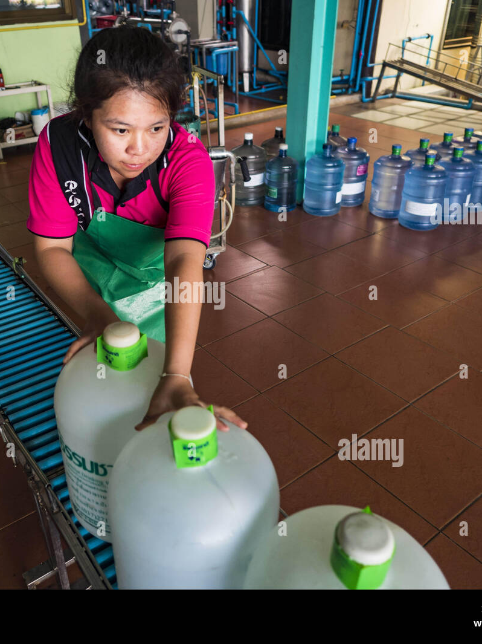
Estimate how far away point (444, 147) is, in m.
3.881
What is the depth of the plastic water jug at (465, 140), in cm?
395.5
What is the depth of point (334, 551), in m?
0.494
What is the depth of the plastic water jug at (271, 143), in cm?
410.9
